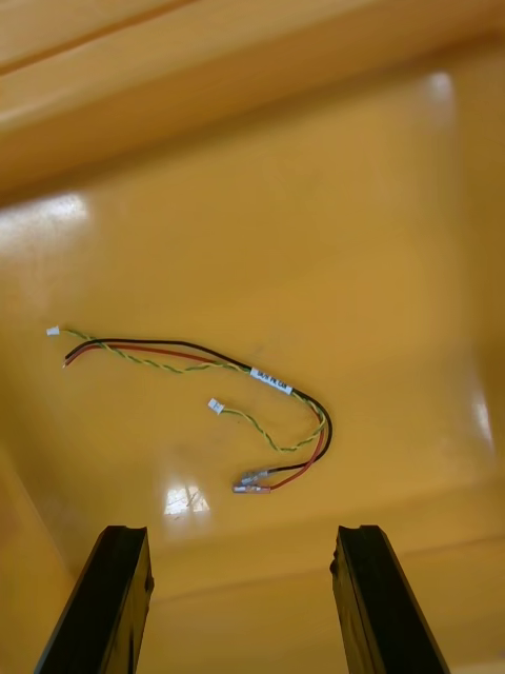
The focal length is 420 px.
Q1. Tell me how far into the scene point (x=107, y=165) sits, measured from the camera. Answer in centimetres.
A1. 19.1 centimetres

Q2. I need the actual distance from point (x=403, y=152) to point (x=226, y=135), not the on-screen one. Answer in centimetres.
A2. 8.0 centimetres

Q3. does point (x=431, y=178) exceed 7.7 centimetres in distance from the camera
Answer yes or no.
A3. Yes

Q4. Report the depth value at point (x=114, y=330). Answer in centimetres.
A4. 21.8 centimetres

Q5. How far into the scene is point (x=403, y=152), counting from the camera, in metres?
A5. 0.187 metres

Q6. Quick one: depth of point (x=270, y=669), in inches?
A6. 8.7 inches

